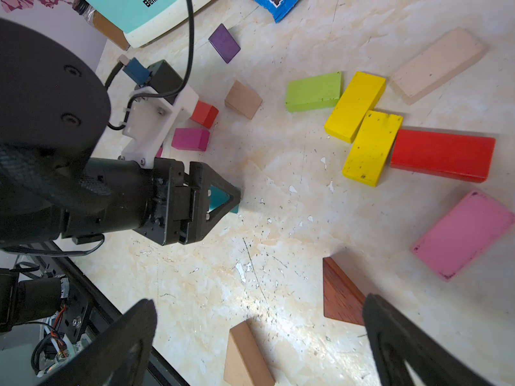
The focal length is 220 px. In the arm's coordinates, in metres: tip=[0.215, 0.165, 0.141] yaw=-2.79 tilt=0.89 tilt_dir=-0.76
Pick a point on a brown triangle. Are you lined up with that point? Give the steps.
Brown triangle: at (339, 294)
Going straight down, the gripper lands at: (318, 286)
Error right in the picture ≈ 0.016 m
Error up in the picture ≈ -0.005 m
Picture right, in the arm's axes = (cos(yaw), sin(yaw)) = (cos(-2.79), sin(-2.79)) = (-0.939, -0.344)
Picture up, in the arm's axes = (-sin(yaw), cos(yaw)) = (0.344, -0.939)
Move = error right · picture right + error up · picture up = 0.016 · (-0.939, -0.344) + (-0.005) · (0.344, -0.939) = (-0.017, -0.001) m
New position = tip + move = (0.215, 0.165) + (-0.017, -0.001) = (0.198, 0.164) m
Distance to move = √((-0.017)² + (-0.001)²) = 0.017 m
Lined up (within 0.02 m)? 0.017 < 0.02, so yes
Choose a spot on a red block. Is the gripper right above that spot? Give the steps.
Red block: at (442, 155)
Going straight down, the gripper lands at: (318, 286)
Error right in the picture ≈ 0.100 m
Error up in the picture ≈ 0.092 m
Picture right, in the arm's axes = (cos(yaw), sin(yaw)) = (cos(-2.79), sin(-2.79)) = (-0.939, -0.344)
Picture up, in the arm's axes = (-sin(yaw), cos(yaw)) = (0.344, -0.939)
Move = error right · picture right + error up · picture up = 0.100 · (-0.939, -0.344) + 0.092 · (0.344, -0.939) = (-0.062, -0.121) m
New position = tip + move = (0.215, 0.165) + (-0.062, -0.121) = (0.153, 0.044) m
Distance to move = √((-0.062)² + (-0.121)²) = 0.136 m
Lined up (within 0.02 m)? 0.136 ≥ 0.02, so no
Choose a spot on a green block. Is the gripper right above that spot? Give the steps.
Green block: at (313, 91)
Going straight down, the gripper lands at: (318, 286)
Error right in the picture ≈ 0.006 m (measured parallel to the ground, though from here the point appears left of the landing spot)
Error up in the picture ≈ 0.182 m
Picture right, in the arm's axes = (cos(yaw), sin(yaw)) = (cos(-2.79), sin(-2.79)) = (-0.939, -0.344)
Picture up, in the arm's axes = (-sin(yaw), cos(yaw)) = (0.344, -0.939)
Move = error right · picture right + error up · picture up = 0.006 · (-0.939, -0.344) + 0.182 · (0.344, -0.939) = (0.057, -0.173) m
New position = tip + move = (0.215, 0.165) + (0.057, -0.173) = (0.272, -0.008) m
Distance to move = √(0.057² + (-0.173)²) = 0.182 m
Lined up (within 0.02 m)? 0.182 ≥ 0.02, so no
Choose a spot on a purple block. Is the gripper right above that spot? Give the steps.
Purple block: at (223, 42)
Going straight down, the gripper lands at: (318, 286)
Error right in the picture ≈ -0.117 m
Error up in the picture ≈ 0.307 m
Picture right, in the arm's axes = (cos(yaw), sin(yaw)) = (cos(-2.79), sin(-2.79)) = (-0.939, -0.344)
Picture up, in the arm's axes = (-sin(yaw), cos(yaw)) = (0.344, -0.939)
Move = error right · picture right + error up · picture up = -0.117 · (-0.939, -0.344) + 0.307 · (0.344, -0.939) = (0.215, -0.248) m
New position = tip + move = (0.215, 0.165) + (0.215, -0.248) = (0.430, -0.083) m
Distance to move = √(0.215² + (-0.248)²) = 0.328 m
Lined up (within 0.02 m)? 0.328 ≥ 0.02, so no
